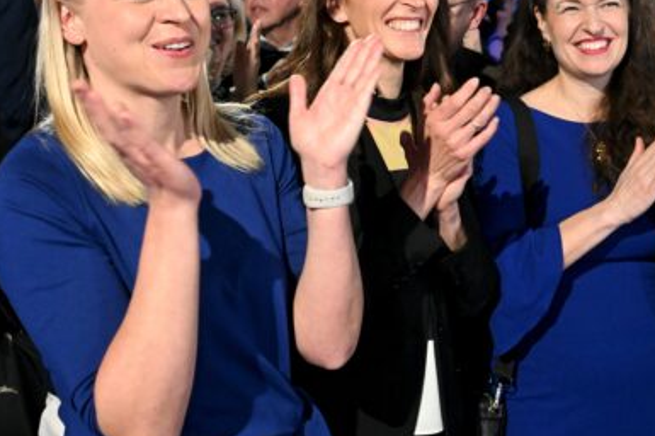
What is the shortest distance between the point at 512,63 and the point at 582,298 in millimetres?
619

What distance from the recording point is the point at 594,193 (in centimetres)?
198

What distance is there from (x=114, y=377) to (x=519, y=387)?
3.52 feet

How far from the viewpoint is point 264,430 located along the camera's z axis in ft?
4.24

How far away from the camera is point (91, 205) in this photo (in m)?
1.27

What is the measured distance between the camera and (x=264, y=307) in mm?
1336

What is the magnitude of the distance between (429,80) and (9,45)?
3.17 feet

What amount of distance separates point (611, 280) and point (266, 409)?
0.94 metres

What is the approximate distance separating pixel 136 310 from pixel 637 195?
42.6 inches

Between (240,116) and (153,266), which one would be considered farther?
(240,116)

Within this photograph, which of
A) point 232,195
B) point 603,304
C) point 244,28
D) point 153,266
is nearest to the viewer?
point 153,266

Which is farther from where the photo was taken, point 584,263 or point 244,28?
point 244,28

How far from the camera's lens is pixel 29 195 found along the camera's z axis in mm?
1222

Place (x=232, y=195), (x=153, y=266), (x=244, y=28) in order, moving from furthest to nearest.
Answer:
1. (x=244, y=28)
2. (x=232, y=195)
3. (x=153, y=266)

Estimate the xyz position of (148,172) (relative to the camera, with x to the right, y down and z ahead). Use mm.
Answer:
(-193, -50, 1066)

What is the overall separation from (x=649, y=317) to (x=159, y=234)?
48.0 inches

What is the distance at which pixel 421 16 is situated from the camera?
196 centimetres

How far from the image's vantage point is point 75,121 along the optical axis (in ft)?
4.40

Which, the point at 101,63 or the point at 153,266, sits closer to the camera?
the point at 153,266

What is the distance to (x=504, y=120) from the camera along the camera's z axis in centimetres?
203

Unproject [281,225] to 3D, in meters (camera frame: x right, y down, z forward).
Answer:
(-0.07, 0.01, 1.41)

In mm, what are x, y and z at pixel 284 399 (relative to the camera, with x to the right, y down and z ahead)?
(-55, 245, 1327)

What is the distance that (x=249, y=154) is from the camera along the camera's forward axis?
4.62 feet
